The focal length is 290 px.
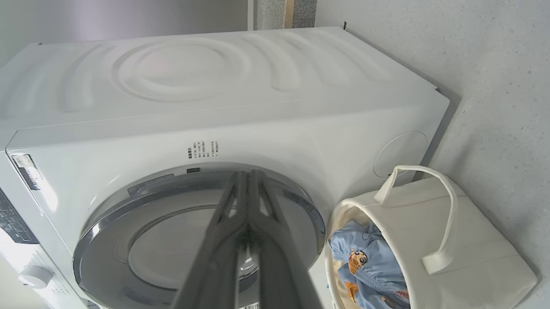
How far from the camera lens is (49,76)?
48.4 cm

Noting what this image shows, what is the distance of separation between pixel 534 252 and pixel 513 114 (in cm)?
20.5

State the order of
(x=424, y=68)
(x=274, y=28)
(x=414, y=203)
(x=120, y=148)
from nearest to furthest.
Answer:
(x=120, y=148) < (x=414, y=203) < (x=424, y=68) < (x=274, y=28)

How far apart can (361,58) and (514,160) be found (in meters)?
0.332

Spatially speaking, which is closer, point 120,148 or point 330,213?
point 120,148

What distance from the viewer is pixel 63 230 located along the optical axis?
0.467 metres

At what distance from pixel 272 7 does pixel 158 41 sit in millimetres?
531

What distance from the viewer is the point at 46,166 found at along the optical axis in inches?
15.04

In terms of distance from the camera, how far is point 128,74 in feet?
1.629

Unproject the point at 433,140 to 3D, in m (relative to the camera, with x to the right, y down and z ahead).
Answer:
(0.313, -0.028, 0.603)

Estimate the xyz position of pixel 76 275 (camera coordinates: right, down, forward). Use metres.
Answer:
(-0.353, 0.217, 0.493)

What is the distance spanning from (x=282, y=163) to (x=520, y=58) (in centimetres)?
38.0

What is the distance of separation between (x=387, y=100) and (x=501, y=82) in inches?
6.48

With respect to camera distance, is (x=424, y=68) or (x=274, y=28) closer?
(x=424, y=68)

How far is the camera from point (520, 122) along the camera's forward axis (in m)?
0.444

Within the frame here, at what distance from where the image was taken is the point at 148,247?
55.7 centimetres

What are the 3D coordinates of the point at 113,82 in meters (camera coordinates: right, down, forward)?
(-0.281, -0.125, 0.472)

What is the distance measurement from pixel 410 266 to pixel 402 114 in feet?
0.786

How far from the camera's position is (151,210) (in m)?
0.442

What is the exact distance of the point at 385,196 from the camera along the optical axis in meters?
0.486

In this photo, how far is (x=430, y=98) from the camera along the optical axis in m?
0.515

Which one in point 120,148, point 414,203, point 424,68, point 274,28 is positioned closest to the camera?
point 120,148

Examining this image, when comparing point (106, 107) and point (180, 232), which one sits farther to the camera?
point (180, 232)
